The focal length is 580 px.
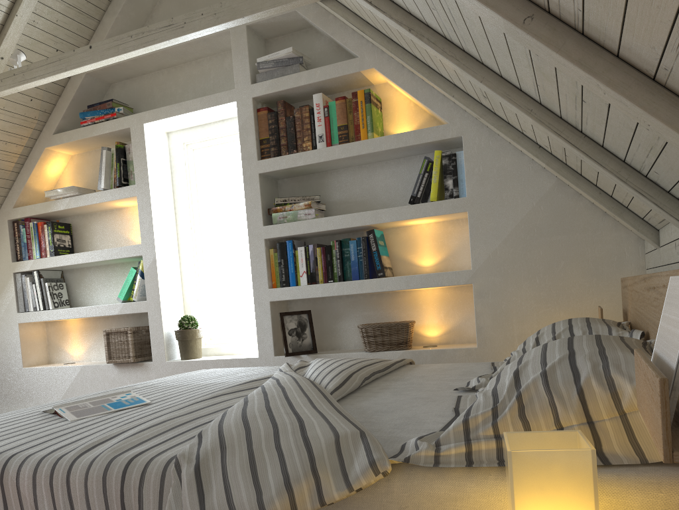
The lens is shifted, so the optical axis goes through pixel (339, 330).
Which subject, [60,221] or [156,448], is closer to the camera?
[156,448]

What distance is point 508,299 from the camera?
2.55m

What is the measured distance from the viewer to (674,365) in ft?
1.92

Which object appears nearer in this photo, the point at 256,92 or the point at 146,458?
the point at 146,458

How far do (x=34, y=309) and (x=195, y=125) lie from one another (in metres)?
1.54

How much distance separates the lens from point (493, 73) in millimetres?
1479

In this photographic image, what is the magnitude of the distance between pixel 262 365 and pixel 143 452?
1972 mm

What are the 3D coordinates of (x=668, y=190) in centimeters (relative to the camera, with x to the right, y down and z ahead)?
(75, -32, 134)

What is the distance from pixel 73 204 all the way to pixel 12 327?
3.05 feet

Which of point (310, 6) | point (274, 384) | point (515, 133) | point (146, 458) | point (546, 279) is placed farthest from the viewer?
point (310, 6)

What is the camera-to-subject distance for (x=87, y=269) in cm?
372

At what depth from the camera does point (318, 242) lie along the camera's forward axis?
3098mm

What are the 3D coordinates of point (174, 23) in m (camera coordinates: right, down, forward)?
(-0.70, -1.30, 2.48)

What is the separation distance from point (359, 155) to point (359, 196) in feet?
0.88

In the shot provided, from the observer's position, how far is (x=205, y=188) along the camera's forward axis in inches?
139

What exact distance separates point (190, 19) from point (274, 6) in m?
0.40

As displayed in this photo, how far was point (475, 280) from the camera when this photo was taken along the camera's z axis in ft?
8.54

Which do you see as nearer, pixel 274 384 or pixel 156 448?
pixel 156 448

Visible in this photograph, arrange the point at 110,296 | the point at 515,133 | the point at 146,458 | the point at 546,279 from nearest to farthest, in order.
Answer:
the point at 146,458 → the point at 515,133 → the point at 546,279 → the point at 110,296

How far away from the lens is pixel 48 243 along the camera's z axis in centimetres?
360

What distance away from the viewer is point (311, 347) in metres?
2.97

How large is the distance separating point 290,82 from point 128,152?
3.50ft

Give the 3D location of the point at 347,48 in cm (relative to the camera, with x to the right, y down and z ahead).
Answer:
(4, -133, 275)
